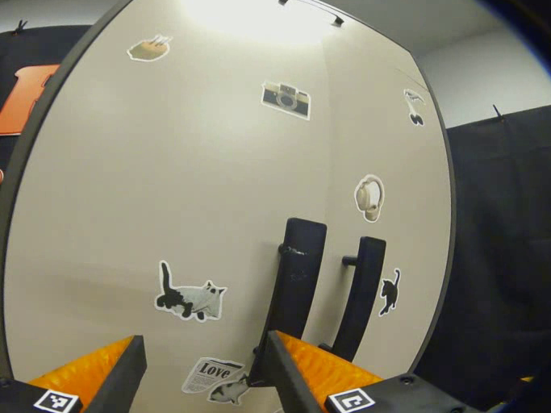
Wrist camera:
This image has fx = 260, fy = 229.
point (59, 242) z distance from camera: 133 mm
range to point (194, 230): 178 mm
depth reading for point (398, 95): 331 mm
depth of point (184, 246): 173 mm
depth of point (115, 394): 63 mm
